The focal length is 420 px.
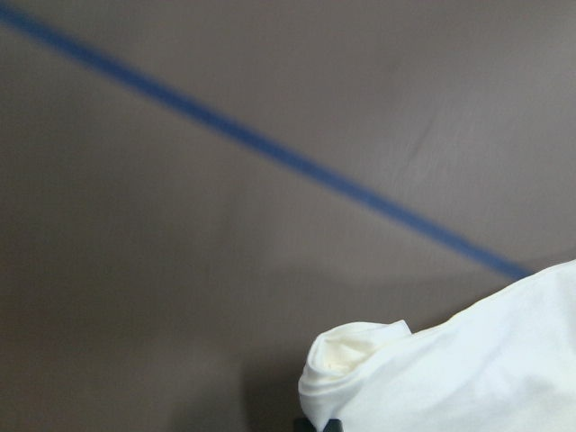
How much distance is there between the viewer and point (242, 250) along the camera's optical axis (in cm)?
21.8

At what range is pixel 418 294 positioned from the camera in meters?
0.235

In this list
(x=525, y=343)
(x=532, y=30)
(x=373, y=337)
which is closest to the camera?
(x=373, y=337)

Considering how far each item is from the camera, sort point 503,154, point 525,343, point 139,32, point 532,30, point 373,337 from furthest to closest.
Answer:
point 532,30
point 503,154
point 525,343
point 139,32
point 373,337

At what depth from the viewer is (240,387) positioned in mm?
207

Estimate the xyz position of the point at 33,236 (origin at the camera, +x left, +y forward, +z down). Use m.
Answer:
(0.121, 0.198, 0.008)

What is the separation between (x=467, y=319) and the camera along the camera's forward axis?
22.8cm

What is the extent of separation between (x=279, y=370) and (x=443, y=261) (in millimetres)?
112

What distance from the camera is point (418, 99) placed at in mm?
252

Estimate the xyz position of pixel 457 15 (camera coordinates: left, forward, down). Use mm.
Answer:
(-110, 272, -132)

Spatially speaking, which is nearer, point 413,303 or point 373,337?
point 373,337

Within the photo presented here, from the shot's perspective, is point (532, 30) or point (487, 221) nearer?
point (487, 221)

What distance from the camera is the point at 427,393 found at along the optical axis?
21.2 centimetres

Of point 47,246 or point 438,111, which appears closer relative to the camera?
point 47,246

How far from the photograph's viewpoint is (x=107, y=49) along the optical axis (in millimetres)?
215

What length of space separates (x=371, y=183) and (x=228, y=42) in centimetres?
11.1

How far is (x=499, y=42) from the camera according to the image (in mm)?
278

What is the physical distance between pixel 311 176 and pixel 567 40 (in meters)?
0.222

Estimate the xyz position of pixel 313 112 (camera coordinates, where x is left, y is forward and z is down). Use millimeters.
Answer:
(-14, 235, -60)

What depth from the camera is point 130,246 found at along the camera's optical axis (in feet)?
0.677

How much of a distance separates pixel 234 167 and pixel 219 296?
2.66 inches

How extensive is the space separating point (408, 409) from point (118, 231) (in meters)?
0.168

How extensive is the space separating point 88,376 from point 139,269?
5.4 centimetres
